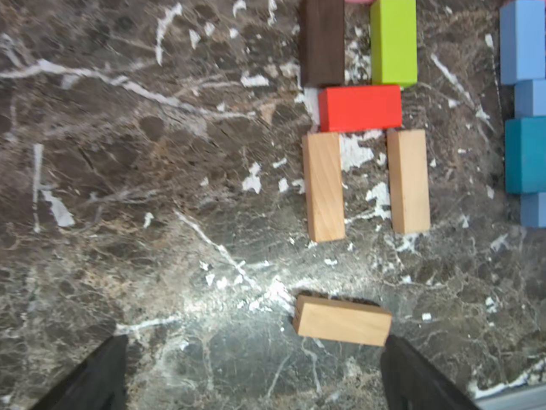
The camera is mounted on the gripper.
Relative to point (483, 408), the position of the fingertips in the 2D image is higher.
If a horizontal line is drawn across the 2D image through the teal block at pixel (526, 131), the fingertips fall below it.
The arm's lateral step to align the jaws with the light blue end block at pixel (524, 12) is 221mm to the right.
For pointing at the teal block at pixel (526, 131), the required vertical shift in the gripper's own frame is up.
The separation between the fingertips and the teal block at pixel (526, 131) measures 286mm.
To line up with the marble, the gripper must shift left.
